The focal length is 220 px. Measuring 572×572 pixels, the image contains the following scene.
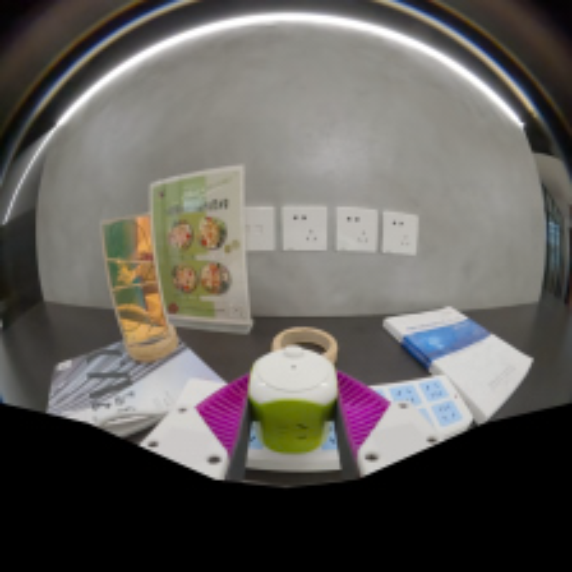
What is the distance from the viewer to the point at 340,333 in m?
0.412

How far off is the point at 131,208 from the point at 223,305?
13.18 inches

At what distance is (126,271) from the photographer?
260mm

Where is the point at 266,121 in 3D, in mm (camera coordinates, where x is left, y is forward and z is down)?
(40, 362, -334)

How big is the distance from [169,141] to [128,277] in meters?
0.332

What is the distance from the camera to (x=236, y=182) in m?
0.350

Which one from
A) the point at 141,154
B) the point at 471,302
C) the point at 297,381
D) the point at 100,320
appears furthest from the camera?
the point at 471,302

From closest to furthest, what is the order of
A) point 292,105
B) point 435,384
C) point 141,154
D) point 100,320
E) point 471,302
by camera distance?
point 435,384 → point 292,105 → point 141,154 → point 100,320 → point 471,302

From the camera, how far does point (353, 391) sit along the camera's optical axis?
11.8cm

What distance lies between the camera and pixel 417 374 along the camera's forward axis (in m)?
0.274

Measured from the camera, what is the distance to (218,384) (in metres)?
0.227

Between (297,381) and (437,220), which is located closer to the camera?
(297,381)

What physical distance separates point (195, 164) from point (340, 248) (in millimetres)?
352

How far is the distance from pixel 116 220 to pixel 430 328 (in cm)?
56.1

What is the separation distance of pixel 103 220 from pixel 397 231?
72.5cm

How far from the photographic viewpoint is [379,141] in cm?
36.6

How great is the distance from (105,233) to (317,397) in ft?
1.076

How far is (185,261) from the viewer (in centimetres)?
40.5

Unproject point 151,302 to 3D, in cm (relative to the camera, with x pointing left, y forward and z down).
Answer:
(20.3, 29.4, 2.6)

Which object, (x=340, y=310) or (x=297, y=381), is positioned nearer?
(x=297, y=381)

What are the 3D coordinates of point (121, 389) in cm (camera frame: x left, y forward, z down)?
(23.1, 21.8, 14.5)

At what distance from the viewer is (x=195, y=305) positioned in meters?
0.430

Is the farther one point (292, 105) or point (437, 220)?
point (437, 220)
